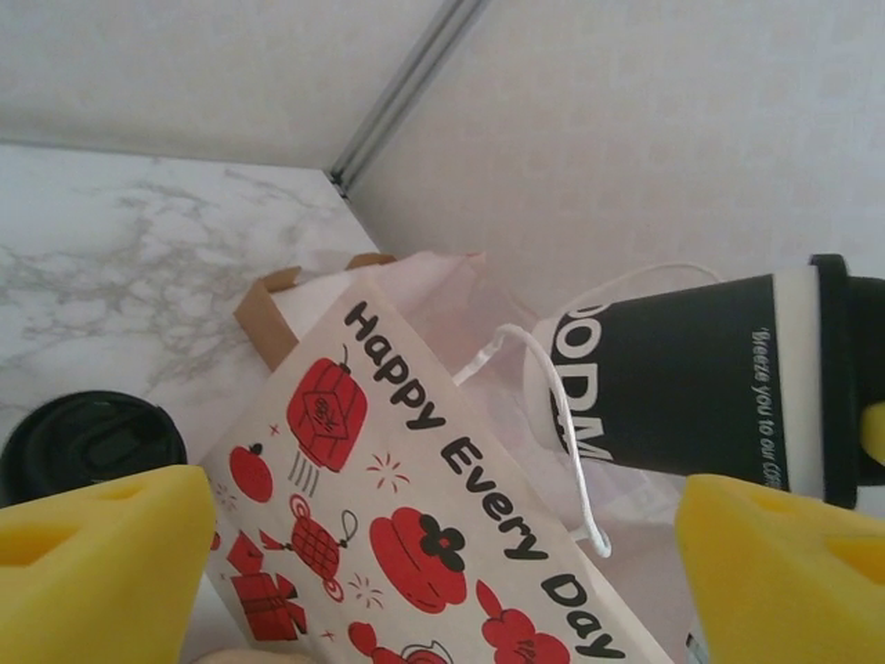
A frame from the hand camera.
Prompt: Reading the camera's view from left to right, is the gripper reached after the coffee @ (690, 379)?
Response: no

Prompt: Which half, bottom or top, does the coffee @ (690, 379) occupy after the frame is given a three-quarter turn clockwise?
Response: top

